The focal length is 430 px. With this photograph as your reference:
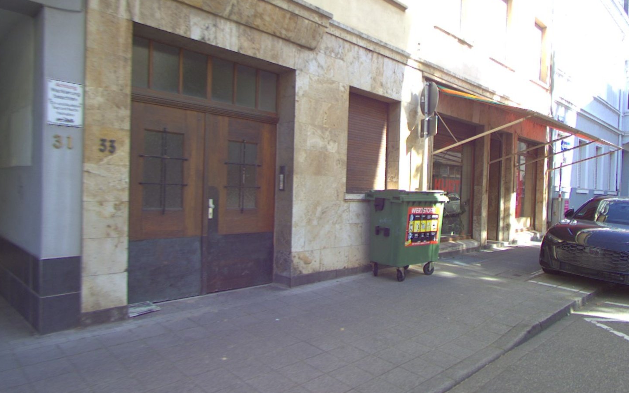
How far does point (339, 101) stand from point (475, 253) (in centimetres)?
481

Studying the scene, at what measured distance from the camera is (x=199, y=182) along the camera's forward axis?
5324 millimetres

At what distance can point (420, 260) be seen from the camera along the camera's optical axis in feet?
22.1

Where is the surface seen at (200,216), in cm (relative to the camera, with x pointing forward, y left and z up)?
(536, 140, -23)

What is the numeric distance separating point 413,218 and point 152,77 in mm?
4002

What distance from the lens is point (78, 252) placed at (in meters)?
4.10

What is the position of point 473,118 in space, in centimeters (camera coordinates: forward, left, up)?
(944, -350, 165)

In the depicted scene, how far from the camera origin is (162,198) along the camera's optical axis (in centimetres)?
501

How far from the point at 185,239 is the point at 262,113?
1.93m

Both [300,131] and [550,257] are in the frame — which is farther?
[550,257]

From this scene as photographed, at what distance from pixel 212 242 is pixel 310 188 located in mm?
1525

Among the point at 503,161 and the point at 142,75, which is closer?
the point at 142,75

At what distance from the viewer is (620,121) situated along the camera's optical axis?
19.5 m

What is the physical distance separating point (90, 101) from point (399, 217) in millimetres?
4205

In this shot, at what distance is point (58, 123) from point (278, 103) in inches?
114

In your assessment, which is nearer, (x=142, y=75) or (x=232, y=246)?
(x=142, y=75)

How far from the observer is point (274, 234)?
6.10 m

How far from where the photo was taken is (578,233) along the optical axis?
6717 millimetres

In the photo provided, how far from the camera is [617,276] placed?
629cm

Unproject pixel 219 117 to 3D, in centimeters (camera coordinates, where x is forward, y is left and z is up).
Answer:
(551, 120, 97)

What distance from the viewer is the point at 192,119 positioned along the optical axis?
5238 mm

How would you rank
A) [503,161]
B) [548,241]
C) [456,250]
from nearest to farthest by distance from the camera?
[548,241]
[456,250]
[503,161]

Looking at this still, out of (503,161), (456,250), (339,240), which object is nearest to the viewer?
(339,240)
